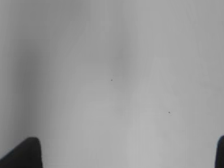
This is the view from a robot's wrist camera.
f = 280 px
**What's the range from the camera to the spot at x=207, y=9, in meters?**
0.353 m.

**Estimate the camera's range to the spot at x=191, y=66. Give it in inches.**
14.1 in.

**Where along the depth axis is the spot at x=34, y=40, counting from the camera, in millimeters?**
363 mm.

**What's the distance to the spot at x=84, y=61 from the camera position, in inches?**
14.2 in.

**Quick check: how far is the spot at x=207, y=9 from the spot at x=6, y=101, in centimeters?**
28.4 cm.

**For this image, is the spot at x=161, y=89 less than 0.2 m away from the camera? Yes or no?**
No.

